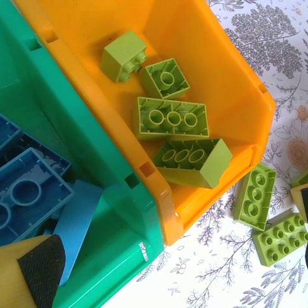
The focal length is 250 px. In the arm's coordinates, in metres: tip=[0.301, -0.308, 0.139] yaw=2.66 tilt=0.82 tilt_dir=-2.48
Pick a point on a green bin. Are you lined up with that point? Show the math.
Green bin: at (10, 71)
Where the gripper would land if lowered straight down: (136, 237)
Gap right in the picture ≈ -0.092 m
Gap up in the picture ≈ 0.117 m
Picture right, in the arm's axes = (cos(yaw), sin(yaw)) = (cos(2.66), sin(2.66)) = (-0.886, 0.463)
Picture up, in the arm's axes = (-sin(yaw), cos(yaw)) = (-0.463, -0.886)
Move = gap right × picture right + gap up × picture up = -0.092 × (-0.886, 0.463) + 0.117 × (-0.463, -0.886) = (0.027, -0.146) m
Target = tip + move = (0.301, -0.308) + (0.027, -0.146) = (0.328, -0.454) m
Distance to move = √(0.027² + (-0.146)²) = 0.148 m
Lined up (within 0.02 m)? 0.148 ≥ 0.02, so no
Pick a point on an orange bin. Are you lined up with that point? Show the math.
Orange bin: at (229, 83)
Where the gripper would land if lowered straight down: (136, 237)
Gap right in the picture ≈ 0.068 m
Gap up in the picture ≈ 0.117 m
Picture right, in the arm's axes = (cos(yaw), sin(yaw)) = (cos(2.66), sin(2.66)) = (-0.886, 0.463)
Picture up, in the arm's axes = (-sin(yaw), cos(yaw)) = (-0.463, -0.886)
Move = gap right × picture right + gap up × picture up = 0.068 × (-0.886, 0.463) + 0.117 × (-0.463, -0.886) = (-0.114, -0.072) m
Target = tip + move = (0.301, -0.308) + (-0.114, -0.072) = (0.187, -0.380) m
Distance to move = √((-0.114)² + (-0.072)²) = 0.135 m
Lined up (within 0.02 m)? 0.135 ≥ 0.02, so no
